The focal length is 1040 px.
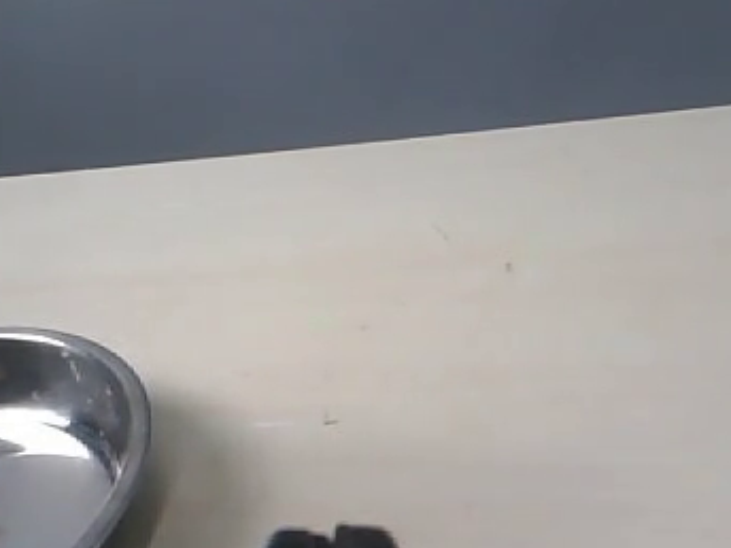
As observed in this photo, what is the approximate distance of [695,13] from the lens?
2.548 ft

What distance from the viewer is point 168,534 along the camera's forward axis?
37.5cm

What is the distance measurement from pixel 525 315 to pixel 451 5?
1.380 feet

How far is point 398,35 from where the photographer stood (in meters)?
0.84

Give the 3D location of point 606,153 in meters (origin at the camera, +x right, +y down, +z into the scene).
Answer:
(0.131, -0.065, 0.580)

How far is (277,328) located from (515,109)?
445 millimetres

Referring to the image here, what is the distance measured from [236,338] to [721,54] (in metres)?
0.48

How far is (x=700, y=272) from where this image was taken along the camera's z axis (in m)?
0.46

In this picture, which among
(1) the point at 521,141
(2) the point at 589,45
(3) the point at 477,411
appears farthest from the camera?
(2) the point at 589,45

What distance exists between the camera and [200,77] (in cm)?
91.9

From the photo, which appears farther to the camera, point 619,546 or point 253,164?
point 253,164

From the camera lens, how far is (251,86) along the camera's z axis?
91.2cm

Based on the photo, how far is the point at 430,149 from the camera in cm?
63.0

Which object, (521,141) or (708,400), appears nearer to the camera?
(708,400)

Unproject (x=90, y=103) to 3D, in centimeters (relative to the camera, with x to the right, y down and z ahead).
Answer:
(-25.3, -15.7, 96.9)

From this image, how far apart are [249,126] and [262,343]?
19.72 inches

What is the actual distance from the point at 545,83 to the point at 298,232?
352mm

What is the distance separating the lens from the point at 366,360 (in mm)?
449

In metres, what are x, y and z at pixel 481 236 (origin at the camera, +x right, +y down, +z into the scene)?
(0.058, -0.018, 0.525)

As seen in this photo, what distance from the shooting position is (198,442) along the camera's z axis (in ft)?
1.38

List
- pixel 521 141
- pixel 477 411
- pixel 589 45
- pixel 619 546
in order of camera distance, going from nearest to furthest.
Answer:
pixel 619 546
pixel 477 411
pixel 521 141
pixel 589 45

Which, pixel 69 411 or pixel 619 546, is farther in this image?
pixel 69 411

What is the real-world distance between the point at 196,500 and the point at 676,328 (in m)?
0.20
